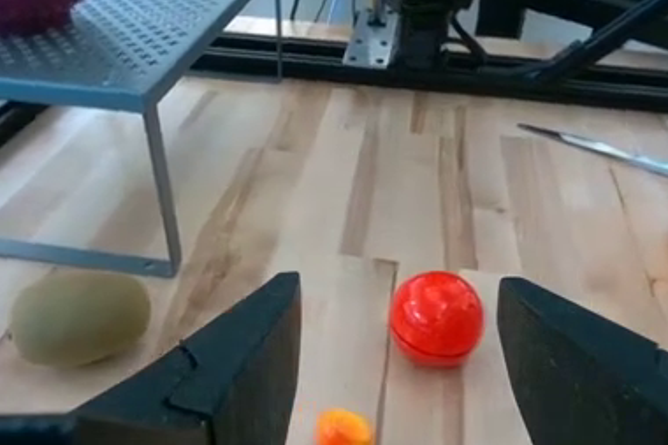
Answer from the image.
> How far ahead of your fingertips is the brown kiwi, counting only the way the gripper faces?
The axial distance from the jaws to the brown kiwi is 0.166 m.
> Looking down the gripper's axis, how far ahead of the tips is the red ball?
The forward distance from the fingertips along the approach axis to the red ball is 0.176 m.
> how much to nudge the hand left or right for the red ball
The left/right gap between the gripper fingers and the red ball measures 0.037 m right.
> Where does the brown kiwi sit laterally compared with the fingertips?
The left-right offset of the brown kiwi with respect to the end effector is 0.153 m left.
